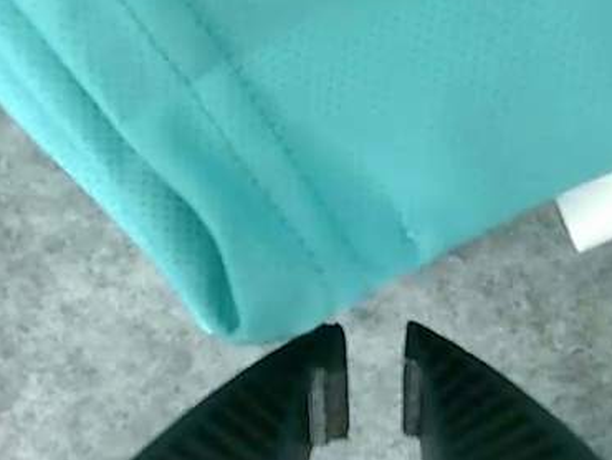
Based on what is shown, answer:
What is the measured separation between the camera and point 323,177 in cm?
12.0

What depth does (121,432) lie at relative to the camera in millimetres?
148

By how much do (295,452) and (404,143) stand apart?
1.91 inches

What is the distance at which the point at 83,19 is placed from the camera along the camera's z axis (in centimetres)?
10.5

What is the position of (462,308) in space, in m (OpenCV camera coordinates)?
(0.029, 0.015, 0.137)

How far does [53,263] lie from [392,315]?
0.191ft

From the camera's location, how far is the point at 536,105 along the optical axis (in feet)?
0.369

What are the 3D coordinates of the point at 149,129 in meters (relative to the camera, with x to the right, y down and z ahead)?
(-0.023, -0.015, 0.112)

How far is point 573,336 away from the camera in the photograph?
5.59 inches

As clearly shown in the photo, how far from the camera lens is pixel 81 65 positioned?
0.351 feet

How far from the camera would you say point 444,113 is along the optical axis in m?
0.114

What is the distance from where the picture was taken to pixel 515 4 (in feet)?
0.347

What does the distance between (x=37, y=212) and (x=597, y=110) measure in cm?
8.8

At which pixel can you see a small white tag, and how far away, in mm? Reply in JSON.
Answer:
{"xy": [607, 210], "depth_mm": 122}

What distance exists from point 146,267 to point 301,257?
26 mm
